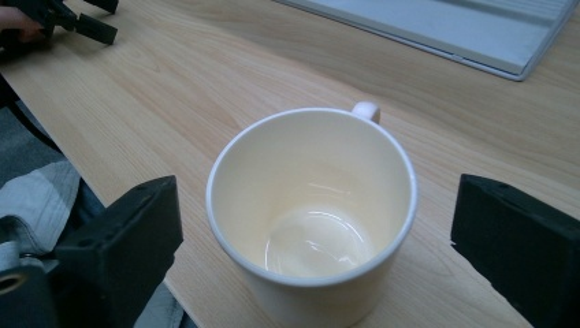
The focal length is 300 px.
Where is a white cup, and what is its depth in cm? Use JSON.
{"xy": [311, 197], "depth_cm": 18.7}
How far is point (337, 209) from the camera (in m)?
0.189
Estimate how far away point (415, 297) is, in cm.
17.0
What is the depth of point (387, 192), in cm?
14.0
